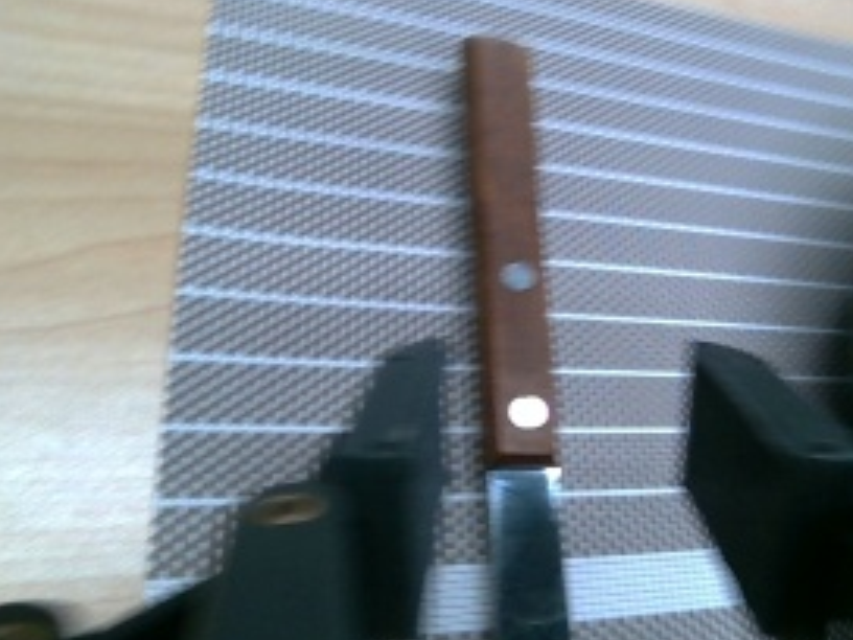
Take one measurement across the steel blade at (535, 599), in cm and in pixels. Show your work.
True size ≈ 1.2 cm
Opposite edges: (495, 602), (564, 598)
Apparent size = sqrt((564 - 495)^2 + (602 - 598)^2) = 69 px
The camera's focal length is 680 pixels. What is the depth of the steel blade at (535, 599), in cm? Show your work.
Depth = focal length * true size / apparent size = 680 * 1.2 / 69 = 11.8 cm
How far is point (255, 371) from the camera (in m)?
0.12
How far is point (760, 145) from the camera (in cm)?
18.8
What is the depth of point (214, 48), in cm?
14.8
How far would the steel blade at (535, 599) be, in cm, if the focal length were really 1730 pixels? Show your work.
Depth = focal length * true size / apparent size = 1730 * 1.2 / 69 = 30.1 cm
